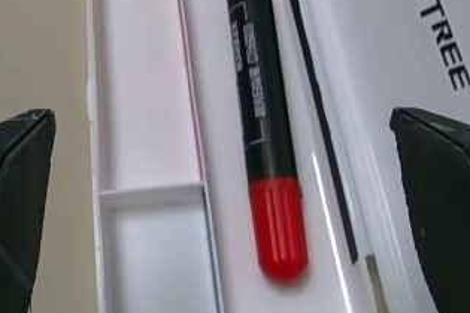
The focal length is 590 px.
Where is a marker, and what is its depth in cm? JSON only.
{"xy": [263, 128], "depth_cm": 20.9}
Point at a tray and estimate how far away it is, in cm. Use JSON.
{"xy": [135, 39], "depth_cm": 24.2}
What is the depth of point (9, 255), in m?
0.09
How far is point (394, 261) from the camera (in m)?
0.18
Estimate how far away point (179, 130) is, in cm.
22.2
